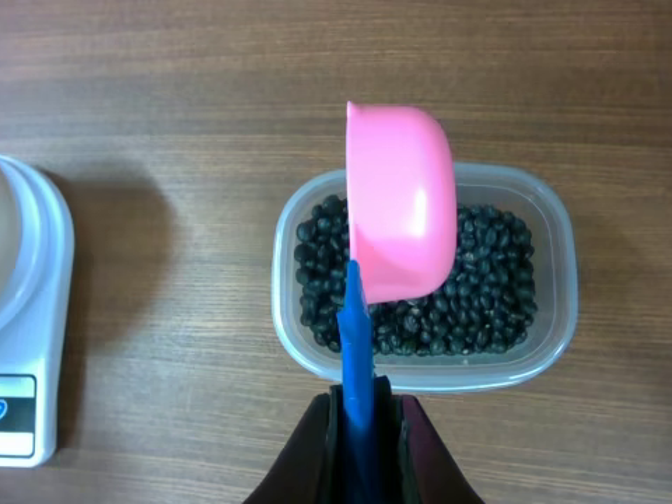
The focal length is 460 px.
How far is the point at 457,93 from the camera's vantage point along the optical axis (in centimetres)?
32.6

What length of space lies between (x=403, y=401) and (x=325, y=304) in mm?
182

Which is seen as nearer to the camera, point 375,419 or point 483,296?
point 375,419

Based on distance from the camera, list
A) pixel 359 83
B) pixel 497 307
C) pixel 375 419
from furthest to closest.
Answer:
pixel 359 83
pixel 497 307
pixel 375 419

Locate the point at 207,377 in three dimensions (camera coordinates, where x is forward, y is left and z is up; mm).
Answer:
(322, 88, -87)

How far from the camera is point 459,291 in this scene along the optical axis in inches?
10.73

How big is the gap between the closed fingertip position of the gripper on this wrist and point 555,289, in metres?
0.172

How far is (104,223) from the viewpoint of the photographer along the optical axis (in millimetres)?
356

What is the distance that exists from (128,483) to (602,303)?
0.342m

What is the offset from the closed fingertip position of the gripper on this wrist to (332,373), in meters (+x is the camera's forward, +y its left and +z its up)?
(0.143, 0.008, -0.028)

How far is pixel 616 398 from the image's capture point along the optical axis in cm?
27.4

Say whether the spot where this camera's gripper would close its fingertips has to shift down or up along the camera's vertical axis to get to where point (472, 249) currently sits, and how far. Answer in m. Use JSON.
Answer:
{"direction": "up", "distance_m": 0.036}

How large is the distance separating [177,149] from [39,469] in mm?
248

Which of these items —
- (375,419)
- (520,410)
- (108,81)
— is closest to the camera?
(375,419)

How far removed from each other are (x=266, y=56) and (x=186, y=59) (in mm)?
65

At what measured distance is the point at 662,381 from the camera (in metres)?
0.270

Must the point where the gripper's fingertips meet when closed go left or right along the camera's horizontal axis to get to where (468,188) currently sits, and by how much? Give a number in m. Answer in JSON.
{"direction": "right", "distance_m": 0.068}

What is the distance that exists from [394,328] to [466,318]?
0.145 ft

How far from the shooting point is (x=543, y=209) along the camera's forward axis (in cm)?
23.6

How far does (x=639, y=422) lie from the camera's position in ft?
0.883

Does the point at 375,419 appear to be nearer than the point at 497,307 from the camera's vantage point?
Yes

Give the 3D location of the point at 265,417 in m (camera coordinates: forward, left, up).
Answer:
(0.311, 0.047, -0.112)

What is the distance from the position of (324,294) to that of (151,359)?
148 mm

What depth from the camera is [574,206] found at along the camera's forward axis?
0.977ft

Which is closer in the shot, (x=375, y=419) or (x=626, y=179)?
(x=375, y=419)

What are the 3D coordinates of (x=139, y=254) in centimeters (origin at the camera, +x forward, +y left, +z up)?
(34.7, 14.5, -0.2)

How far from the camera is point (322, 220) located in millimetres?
260
